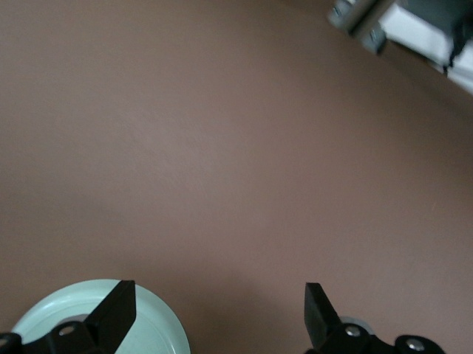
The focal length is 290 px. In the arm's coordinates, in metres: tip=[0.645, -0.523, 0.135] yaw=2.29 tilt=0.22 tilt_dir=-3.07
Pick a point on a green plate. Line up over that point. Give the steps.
Green plate: at (159, 332)
Where the gripper would land: (211, 250)
Offset right in the image ≈ -0.053 m
Offset up in the image ≈ -0.074 m
Image right, in the arm's axes = (cos(yaw), sin(yaw)) = (cos(2.29), sin(2.29)) = (-0.659, 0.752)
Image up, in the arm's axes = (-sin(yaw), cos(yaw)) = (-0.752, -0.659)
Move = offset right * image right + offset up * image up = -0.053 * (-0.659, 0.752) + (-0.074) * (-0.752, -0.659) = (0.091, 0.009) m
Goal = tip + move = (0.645, -0.523) + (0.091, 0.009) = (0.736, -0.514) m
Distance to move = sqrt(0.091^2 + 0.009^2) = 0.091 m
Lined up before moving (within 0.02 m)? 0.091 >= 0.02, so no
